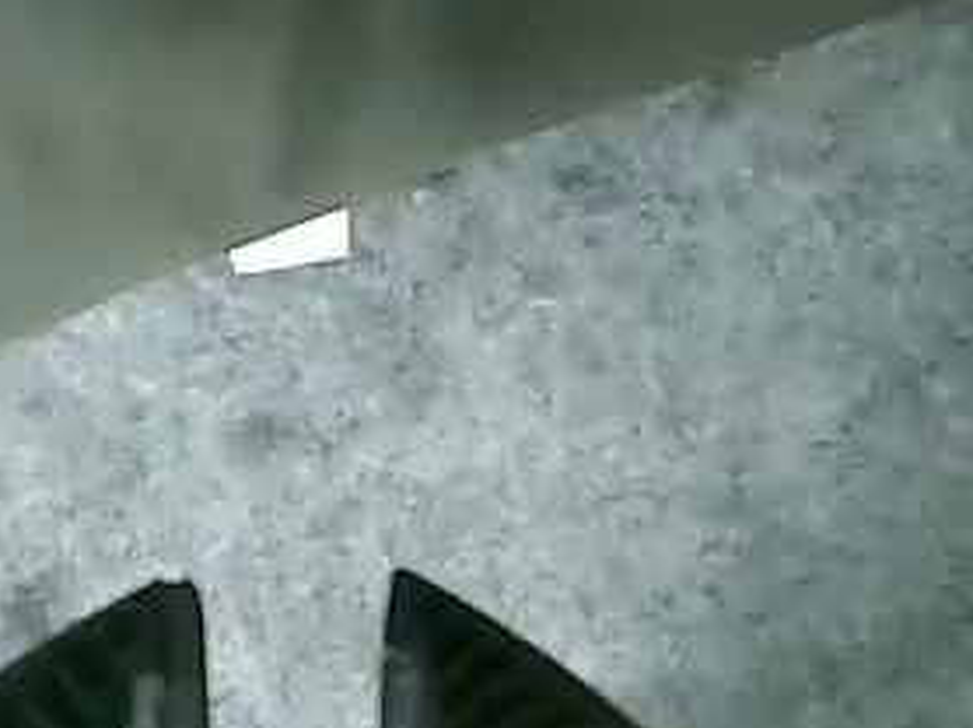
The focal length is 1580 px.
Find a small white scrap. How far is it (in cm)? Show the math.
Pixel: (295, 246)
Endpoints: (231, 271), (351, 231)
Span in the image = sqrt((351 - 231)^2 + (271 - 231)^2) = 126 px
True span: about 1.5 cm
Depth = focal length * true span / span in the image = 1580 * 1.5 / 126 = 18.8 cm
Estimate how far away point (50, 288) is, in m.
0.187
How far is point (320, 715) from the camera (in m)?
0.213
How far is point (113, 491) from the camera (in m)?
0.200
